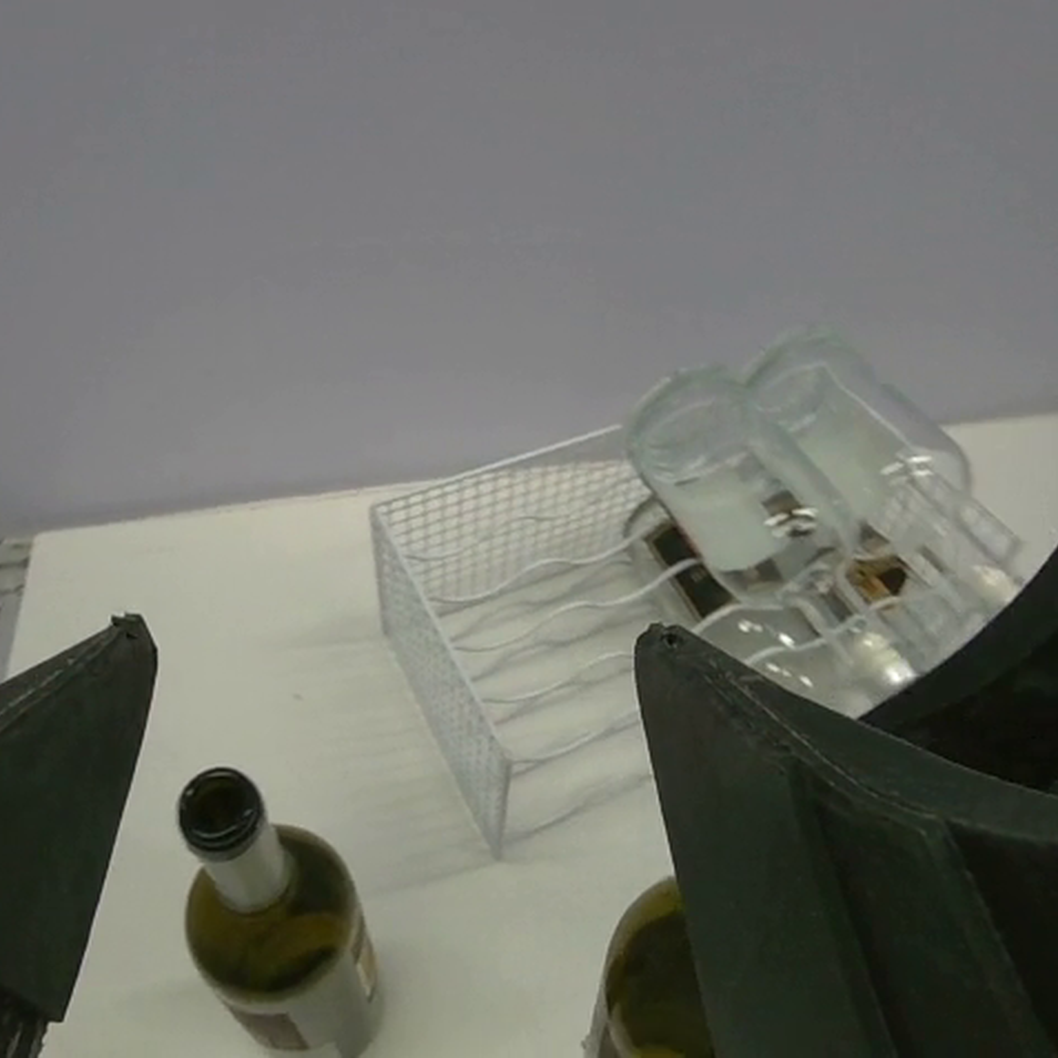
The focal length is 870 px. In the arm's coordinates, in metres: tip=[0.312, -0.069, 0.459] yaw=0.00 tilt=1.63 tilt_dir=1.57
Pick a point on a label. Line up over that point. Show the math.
Label: pixel (327, 1019)
Spot straight below the gripper: below the picture
Gap right in the picture ≈ -0.044 m
Gap up in the picture ≈ 0.021 m
Picture right, in the arm's axes = (cos(yaw), sin(yaw)) = (cos(0.00), sin(0.00)) = (1.000, 0.000)
Picture up, in the arm's axes = (-sin(yaw), cos(yaw)) = (0.000, 1.000)
Move = gap right · picture right + gap up · picture up = -0.044 · (1.000, 0.000) + 0.021 · (0.000, 1.000) = (-0.044, 0.021) m
New position = tip + move = (0.312, -0.069) + (-0.044, 0.021) = (0.268, -0.048) m
Length of the move = √((-0.044)² + 0.021²) = 0.049 m
Lined up already (within 0.02 m)? 0.049 ≥ 0.02, so no
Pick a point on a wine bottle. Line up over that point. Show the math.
Wine bottle: pixel (278, 937)
Spot straight below the gripper: below the picture
Gap right in the picture ≈ -0.057 m
Gap up in the picture ≈ 0.031 m
Picture right, in the arm's axes = (cos(yaw), sin(yaw)) = (cos(0.00), sin(0.00)) = (1.000, 0.000)
Picture up, in the arm's axes = (-sin(yaw), cos(yaw)) = (0.000, 1.000)
Move = gap right · picture right + gap up · picture up = -0.057 · (1.000, 0.000) + 0.031 · (0.000, 1.000) = (-0.057, 0.031) m
New position = tip + move = (0.312, -0.069) + (-0.057, 0.031) = (0.255, -0.038) m
Length of the move = √((-0.057)² + 0.031²) = 0.065 m
Lined up already (within 0.02 m)? 0.065 ≥ 0.02, so no
